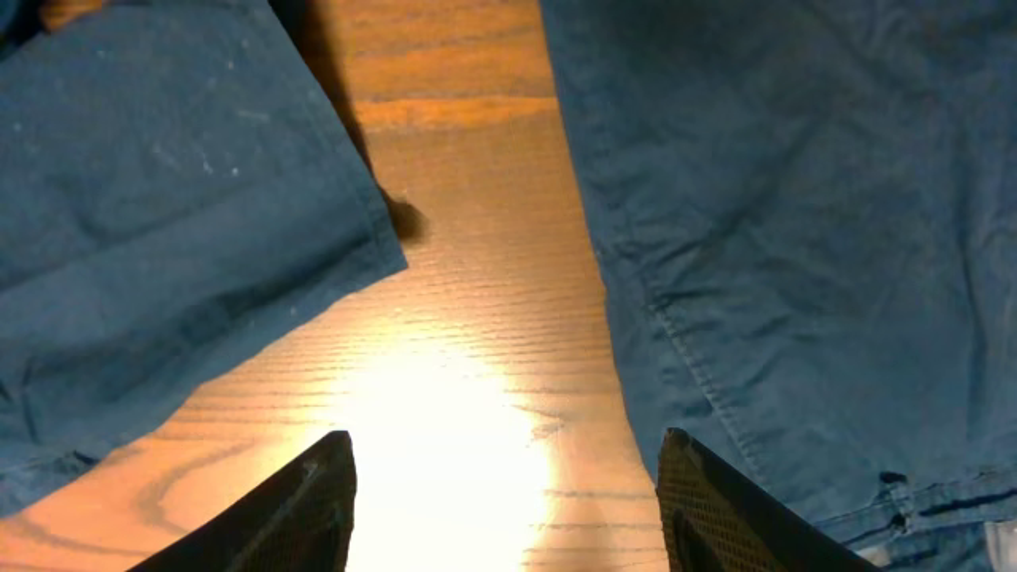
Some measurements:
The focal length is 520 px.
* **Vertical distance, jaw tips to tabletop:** 214 mm
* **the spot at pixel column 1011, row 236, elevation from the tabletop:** 30 mm
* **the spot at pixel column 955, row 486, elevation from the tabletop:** 20 mm
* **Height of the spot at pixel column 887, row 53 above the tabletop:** 23 mm
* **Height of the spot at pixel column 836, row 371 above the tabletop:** 29 mm
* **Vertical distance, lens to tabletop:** 303 mm
